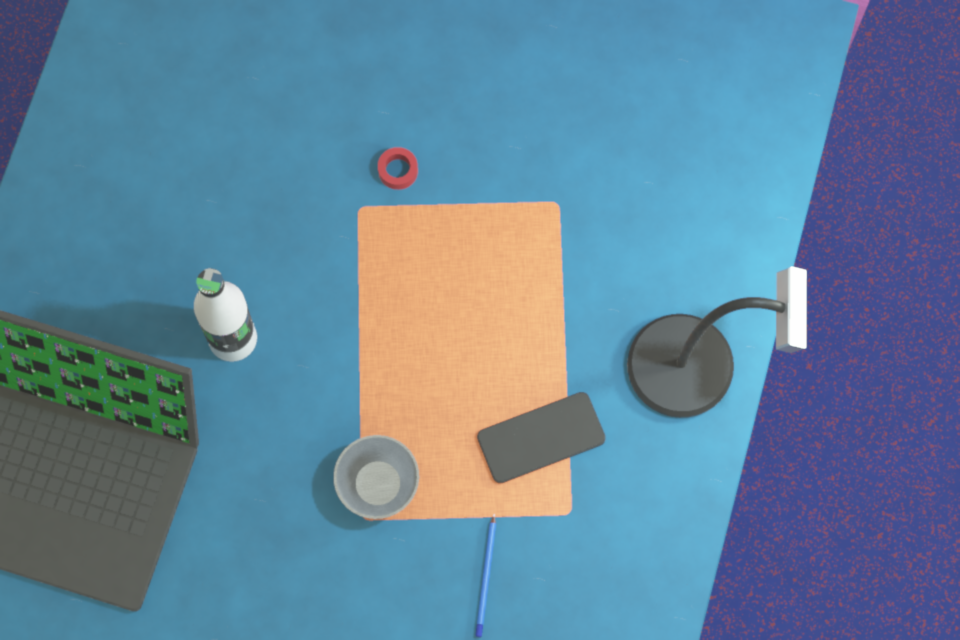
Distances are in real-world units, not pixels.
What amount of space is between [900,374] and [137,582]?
1.40 m

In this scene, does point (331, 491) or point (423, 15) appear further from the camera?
point (423, 15)

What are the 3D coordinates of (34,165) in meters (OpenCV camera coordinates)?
(-0.563, -0.195, 2.644)

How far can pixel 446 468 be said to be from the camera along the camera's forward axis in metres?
2.53

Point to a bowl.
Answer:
(376, 476)

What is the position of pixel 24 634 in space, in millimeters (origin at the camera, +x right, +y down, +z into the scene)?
(-539, 372, 2475)

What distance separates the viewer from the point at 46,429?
8.310 feet

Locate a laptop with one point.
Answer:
[89,459]

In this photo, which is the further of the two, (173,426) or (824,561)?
(824,561)

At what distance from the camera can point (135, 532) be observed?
8.192ft

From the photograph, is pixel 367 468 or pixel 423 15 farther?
pixel 423 15

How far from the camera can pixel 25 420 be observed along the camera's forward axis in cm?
253.6

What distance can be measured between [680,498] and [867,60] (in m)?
1.24

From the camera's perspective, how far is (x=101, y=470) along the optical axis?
8.266 feet

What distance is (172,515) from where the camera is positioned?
2506 mm

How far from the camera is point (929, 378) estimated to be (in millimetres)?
3337

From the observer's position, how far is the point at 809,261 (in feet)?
11.13

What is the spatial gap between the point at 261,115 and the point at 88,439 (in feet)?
1.54

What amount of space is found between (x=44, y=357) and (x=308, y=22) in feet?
1.90
